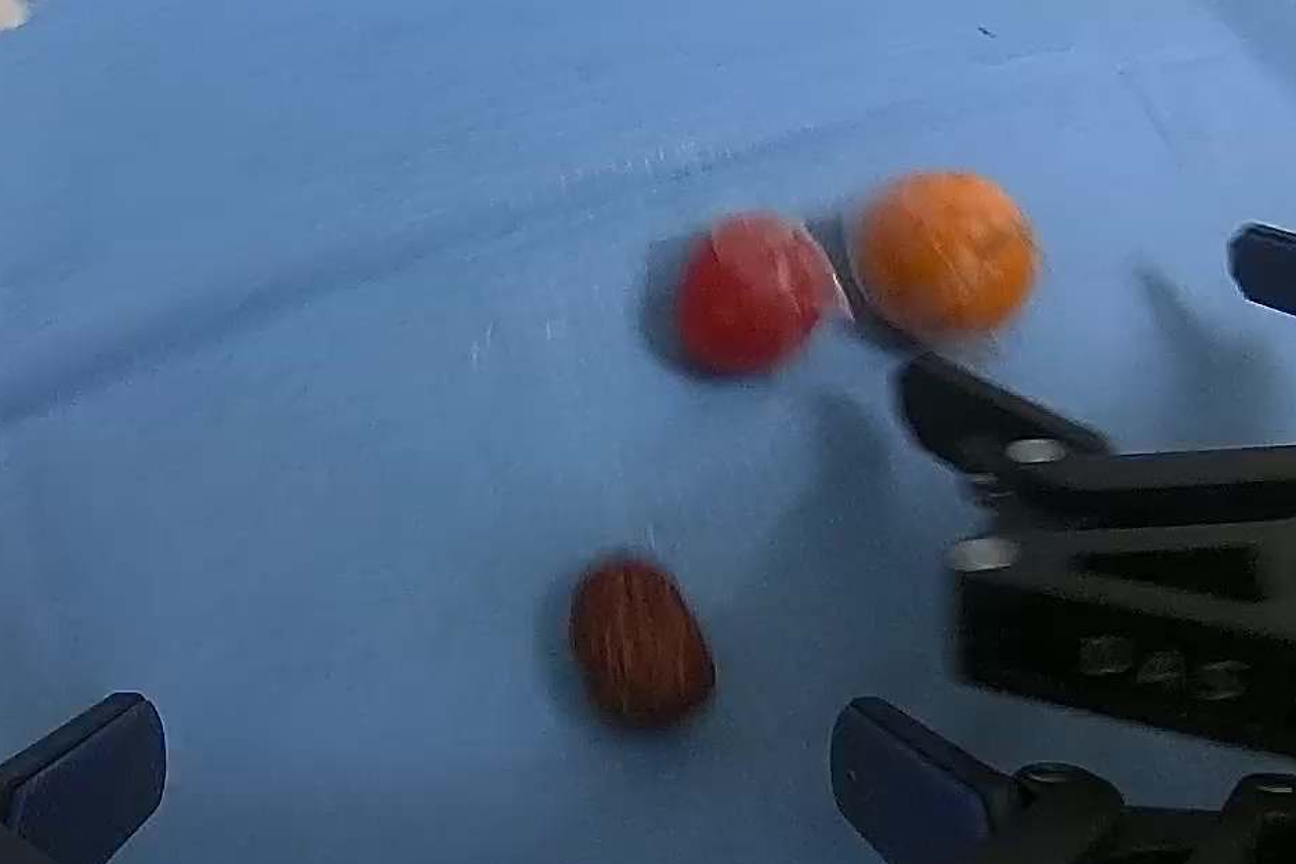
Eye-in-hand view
If you faced the camera, which of your ears, left or right, would be nearer to the blue cloth at x=122, y=364? Answer: right
Rejecting the object shown lower in the frame, which of the dark red date or the red round fruit at x=746, y=313 would be chosen? Answer: the red round fruit
